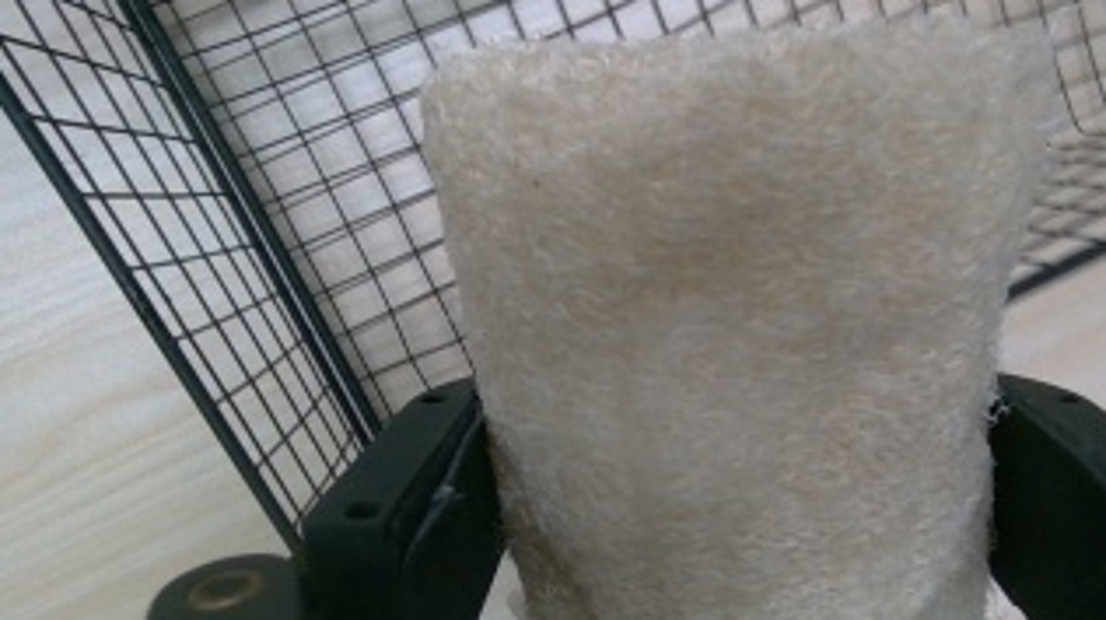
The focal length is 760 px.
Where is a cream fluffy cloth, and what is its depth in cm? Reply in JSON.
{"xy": [733, 394], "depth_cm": 6.7}
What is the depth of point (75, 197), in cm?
12.2
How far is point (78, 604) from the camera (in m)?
0.21
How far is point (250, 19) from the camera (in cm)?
18.9
